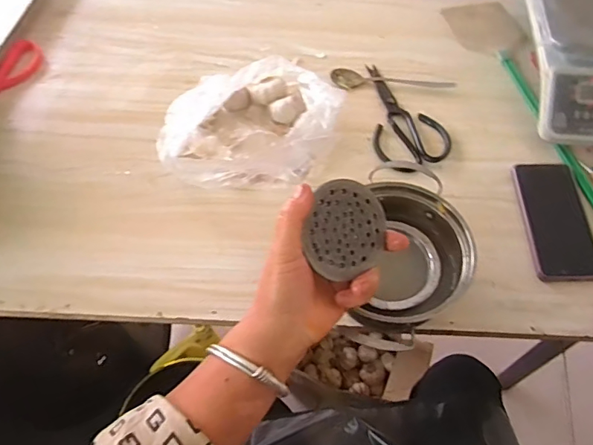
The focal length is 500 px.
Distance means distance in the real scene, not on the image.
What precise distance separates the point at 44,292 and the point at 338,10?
58.0cm

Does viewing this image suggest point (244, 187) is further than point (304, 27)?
No

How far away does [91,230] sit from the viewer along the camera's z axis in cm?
63.0

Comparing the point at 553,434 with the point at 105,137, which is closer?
the point at 105,137

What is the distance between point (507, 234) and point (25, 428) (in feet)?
2.783

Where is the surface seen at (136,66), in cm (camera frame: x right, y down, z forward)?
(-23.4, -23.1, 76.4)

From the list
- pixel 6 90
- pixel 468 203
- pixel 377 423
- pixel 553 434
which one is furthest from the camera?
pixel 553 434

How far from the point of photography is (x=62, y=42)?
78.8cm

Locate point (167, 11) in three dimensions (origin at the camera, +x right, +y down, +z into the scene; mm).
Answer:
(-204, -339, 822)

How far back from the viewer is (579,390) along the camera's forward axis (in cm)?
112.5

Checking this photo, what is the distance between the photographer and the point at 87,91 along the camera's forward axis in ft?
2.441

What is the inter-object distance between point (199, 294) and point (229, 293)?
1.36 inches

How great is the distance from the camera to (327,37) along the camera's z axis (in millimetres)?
769

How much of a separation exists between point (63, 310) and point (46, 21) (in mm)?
495

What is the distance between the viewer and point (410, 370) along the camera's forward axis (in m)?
1.013

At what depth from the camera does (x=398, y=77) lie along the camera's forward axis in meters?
0.726

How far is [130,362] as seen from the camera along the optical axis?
105.0 centimetres

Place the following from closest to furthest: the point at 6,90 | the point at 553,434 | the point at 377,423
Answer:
the point at 377,423
the point at 6,90
the point at 553,434

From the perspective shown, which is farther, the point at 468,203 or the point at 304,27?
the point at 304,27

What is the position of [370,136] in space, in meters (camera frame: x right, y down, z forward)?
(0.101, -0.117, 0.664)

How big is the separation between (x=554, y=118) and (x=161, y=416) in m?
0.578

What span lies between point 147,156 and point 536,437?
3.522 feet

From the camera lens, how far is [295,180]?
629 millimetres
